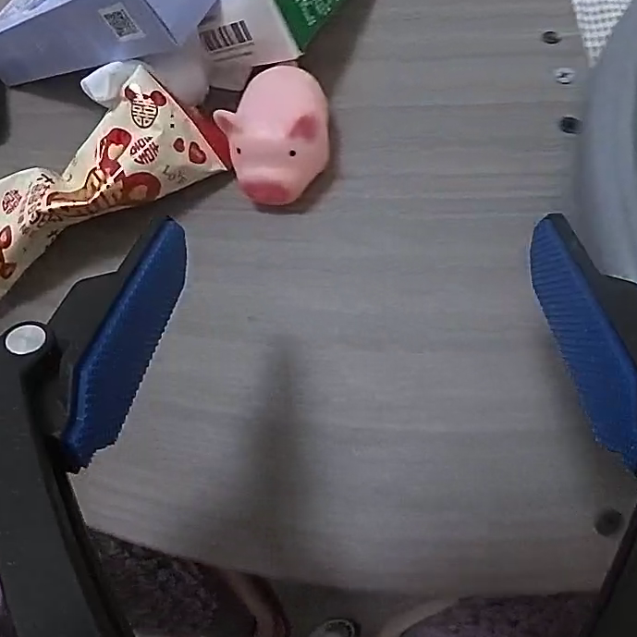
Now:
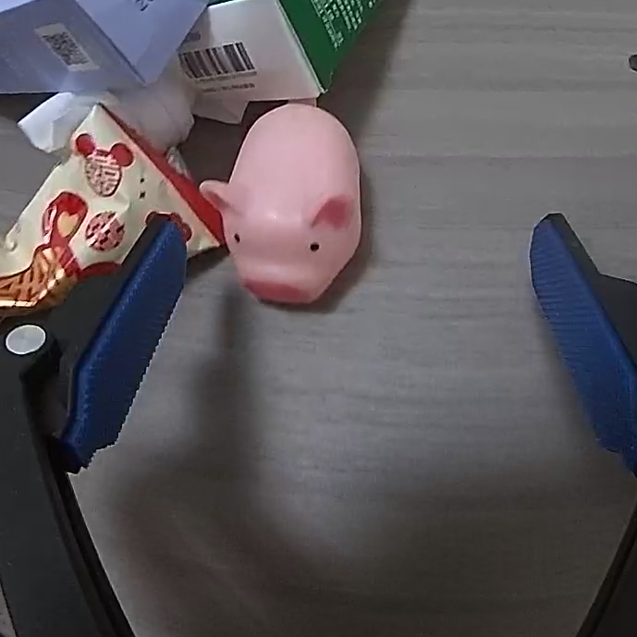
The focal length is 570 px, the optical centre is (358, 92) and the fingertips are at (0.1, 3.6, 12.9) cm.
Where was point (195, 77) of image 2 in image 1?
[210, 50]
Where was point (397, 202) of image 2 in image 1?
[358, 136]
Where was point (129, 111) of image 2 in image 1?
[162, 75]
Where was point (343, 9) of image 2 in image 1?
[315, 0]
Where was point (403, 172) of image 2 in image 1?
[364, 116]
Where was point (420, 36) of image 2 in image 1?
[380, 26]
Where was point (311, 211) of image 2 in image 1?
[290, 126]
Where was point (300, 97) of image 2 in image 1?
[284, 60]
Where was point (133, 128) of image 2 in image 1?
[165, 86]
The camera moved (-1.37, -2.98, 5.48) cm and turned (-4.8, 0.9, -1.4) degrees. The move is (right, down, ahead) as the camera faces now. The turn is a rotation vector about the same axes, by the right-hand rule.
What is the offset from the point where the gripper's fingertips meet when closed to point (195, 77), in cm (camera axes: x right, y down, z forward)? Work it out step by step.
In image 1: (210, 50)
Lens distortion: small
Corrected for the turn = (210, 50) rotated by (4.8, -0.9, 1.4) degrees = (201, -2)
Disparity in y = -2 − 77 = -79 px
Pixels from centre = -2 − 92 = -94 px
Depth = (focal length × move down − pixels from centre × move ahead) ÷ disparity = (570 × (-2.98) − (-94) × 5.48) ÷ (-79) = (-1698.6 − (-515.12)) ÷ (-79) = -1183.48 ÷ (-79) = 15.0 cm
Right of the camera = (x − centre x) × depth ÷ focal length = (195 − 358) × 15.0 ÷ 570 = -4.3 cm
Down from the camera = (y − centre y) × depth ÷ focal length = (77 − 92) × 15.0 ÷ 570 = -0.4 cm
From the fingertips = (right, down, depth) − fingertips = (-4.3, -0.4, 15.0) − (0.1, 3.6, 12.9) = (-4.4, -4.0, 2.1) cm
Between the fingers? no
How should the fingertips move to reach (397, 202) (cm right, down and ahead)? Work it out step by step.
In image 1: (358, 136)
Lens distortion: small
Corrected for the turn = (358, 136) rotated by (4.8, -0.9, 1.4) degrees = (349, 88)
Disparity in y = 88 − 202 = -114 px
Pixels from centre = 88 − 92 = -4 px
Depth = (focal length × move down − pixels from centre × move ahead) ÷ disparity = (570 × (-2.98) − (-4) × 5.48) ÷ (-114) = (-1698.6 − (-21.92)) ÷ (-114) = -1676.68 ÷ (-114) = 14.7 cm
Right of the camera = (x − centre x) × depth ÷ focal length = (397 − 358) × 14.7 ÷ 570 = 1.0 cm
Down from the camera = (y − centre y) × depth ÷ focal length = (202 − 92) × 14.7 ÷ 570 = 2.8 cm
From the fingertips = (right, down, depth) − fingertips = (1.0, 2.8, 14.7) − (0.1, 3.6, 12.9) = (0.9, -0.8, 1.8) cm
Between the fingers? no
